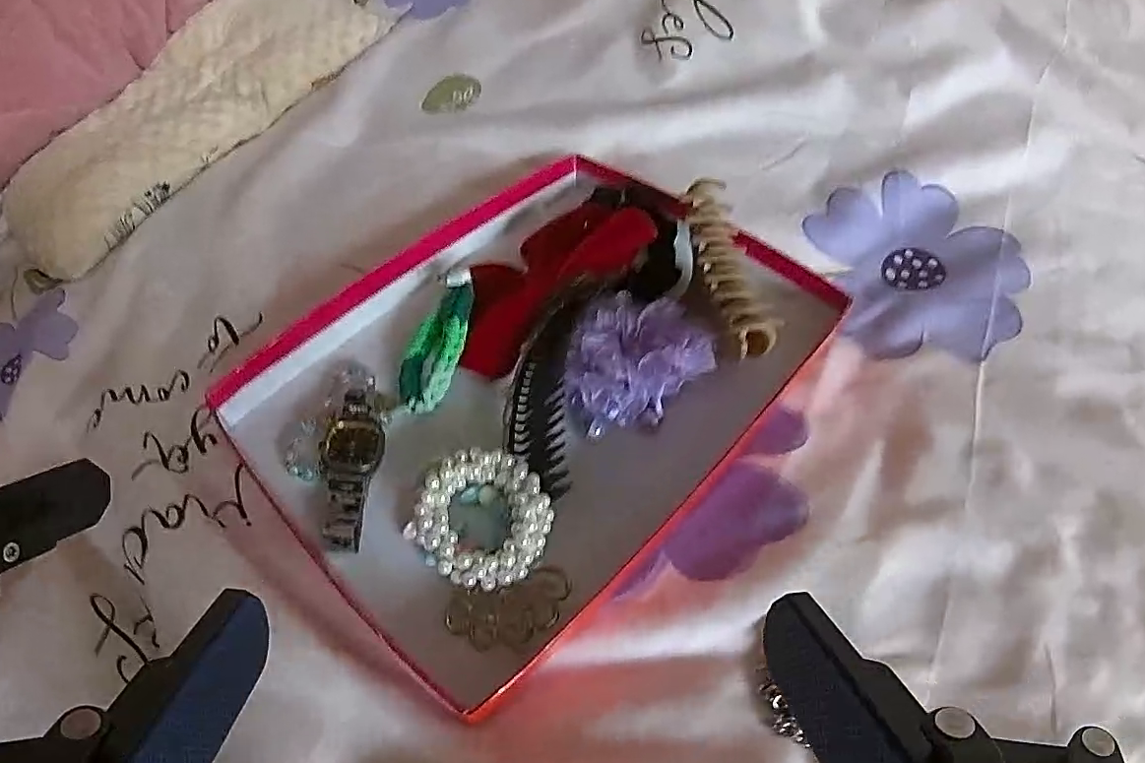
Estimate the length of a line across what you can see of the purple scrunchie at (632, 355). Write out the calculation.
Real size ~ 5.8 cm
Edges: (582, 315), (665, 401)
Size in pixels = sqrt((665 - 582)**2 + (401 - 315)**2) = 120 px
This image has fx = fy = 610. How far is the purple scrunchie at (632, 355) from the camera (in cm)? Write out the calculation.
Depth = focal length * real size / size in pixels = 610 * 5.8 / 120 = 29.5 cm
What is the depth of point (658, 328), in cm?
28.2
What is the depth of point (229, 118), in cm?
49.2
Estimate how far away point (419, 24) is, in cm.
54.6
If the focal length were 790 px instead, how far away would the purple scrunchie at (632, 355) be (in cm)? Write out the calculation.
Depth = focal length * real size / size in pixels = 790 * 5.8 / 120 = 38.2 cm
